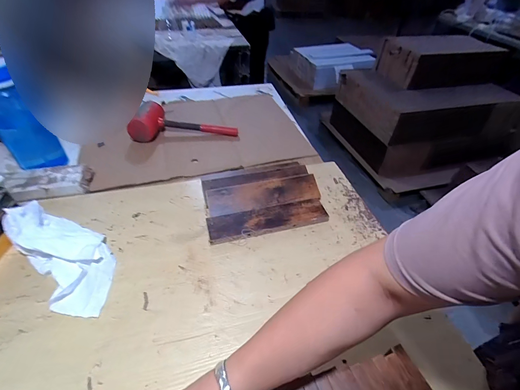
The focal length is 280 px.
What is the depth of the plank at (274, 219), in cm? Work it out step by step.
Opposite edges: (208, 231), (325, 210)
Physical span ≈ 24.8 cm
Span in the image = √((325 − 208)² + (231 − 210)²) = 119 px
Distance from the camera = focal length × physical span / span in the image = 280 × 24.8 / 119 = 58.4 cm
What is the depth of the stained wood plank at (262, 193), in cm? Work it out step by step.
Opposite edges: (206, 204), (317, 185)
Physical span ≈ 25.1 cm
Span in the image = √((317 − 206)² + (204 − 185)²) = 113 px
Distance from the camera = focal length × physical span / span in the image = 280 × 25.1 / 113 = 62.2 cm
